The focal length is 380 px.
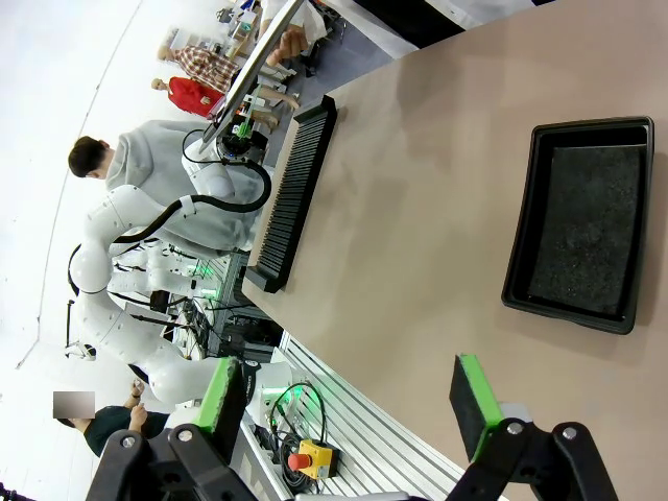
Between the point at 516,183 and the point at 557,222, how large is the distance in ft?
0.262

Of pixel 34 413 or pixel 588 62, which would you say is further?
pixel 34 413

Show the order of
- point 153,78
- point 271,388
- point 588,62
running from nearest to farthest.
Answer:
point 588,62 < point 271,388 < point 153,78

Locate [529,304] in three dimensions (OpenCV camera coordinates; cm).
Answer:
(17.9, 4.3, 31.5)

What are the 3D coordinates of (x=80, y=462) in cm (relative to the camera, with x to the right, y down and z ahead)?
(-219.7, 176.5, 235.2)

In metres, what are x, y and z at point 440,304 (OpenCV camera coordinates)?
(0.128, 0.056, 0.444)

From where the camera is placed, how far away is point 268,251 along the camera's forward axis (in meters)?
0.935

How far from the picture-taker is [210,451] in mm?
92

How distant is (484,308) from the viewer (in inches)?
15.15

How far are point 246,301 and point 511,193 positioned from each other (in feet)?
6.113

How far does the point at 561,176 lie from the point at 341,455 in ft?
2.336

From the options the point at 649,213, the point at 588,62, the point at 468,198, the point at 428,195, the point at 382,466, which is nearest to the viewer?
the point at 649,213

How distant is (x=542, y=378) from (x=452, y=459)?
0.137 m

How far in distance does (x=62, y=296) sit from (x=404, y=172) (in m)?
5.206

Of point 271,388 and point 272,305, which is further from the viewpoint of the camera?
point 271,388

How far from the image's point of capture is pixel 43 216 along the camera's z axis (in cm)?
374.8

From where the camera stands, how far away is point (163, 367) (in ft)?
2.744

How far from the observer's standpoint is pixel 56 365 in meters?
3.603

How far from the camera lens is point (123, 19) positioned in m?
3.557

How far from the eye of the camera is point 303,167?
881 millimetres

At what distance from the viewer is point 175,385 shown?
32.91 inches

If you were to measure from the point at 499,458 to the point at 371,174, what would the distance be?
610 millimetres

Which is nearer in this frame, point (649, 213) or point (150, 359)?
point (649, 213)
